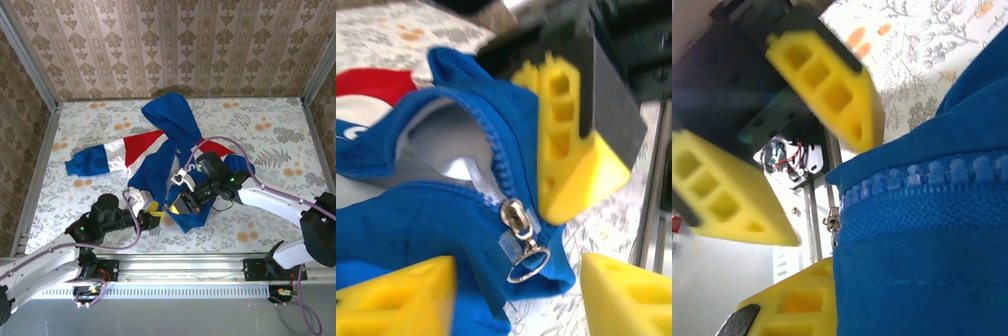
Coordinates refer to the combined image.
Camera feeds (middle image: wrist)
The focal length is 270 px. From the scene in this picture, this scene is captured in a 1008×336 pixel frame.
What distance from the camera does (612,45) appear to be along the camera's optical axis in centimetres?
11.5

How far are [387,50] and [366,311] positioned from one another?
0.555 m

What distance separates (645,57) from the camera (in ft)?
0.387

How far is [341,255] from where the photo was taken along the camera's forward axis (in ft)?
0.346

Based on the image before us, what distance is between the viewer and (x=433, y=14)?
27.88 inches

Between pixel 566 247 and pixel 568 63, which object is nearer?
pixel 568 63

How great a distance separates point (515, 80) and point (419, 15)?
0.694 meters

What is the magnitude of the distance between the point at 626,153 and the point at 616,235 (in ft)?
0.756

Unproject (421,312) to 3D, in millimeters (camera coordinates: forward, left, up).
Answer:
(65, 20, -34)

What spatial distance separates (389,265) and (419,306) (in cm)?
4.2

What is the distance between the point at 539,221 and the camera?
0.104m

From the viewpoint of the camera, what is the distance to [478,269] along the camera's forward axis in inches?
3.45

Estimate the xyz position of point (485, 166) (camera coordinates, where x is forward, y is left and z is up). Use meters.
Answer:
(0.100, 0.007, 0.001)

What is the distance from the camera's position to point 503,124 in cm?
9.6

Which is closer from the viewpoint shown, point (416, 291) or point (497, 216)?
point (416, 291)

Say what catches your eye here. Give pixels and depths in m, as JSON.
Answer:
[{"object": "slider", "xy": [515, 217], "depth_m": 0.094}]

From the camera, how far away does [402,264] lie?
0.098 metres

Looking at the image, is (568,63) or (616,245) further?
(616,245)
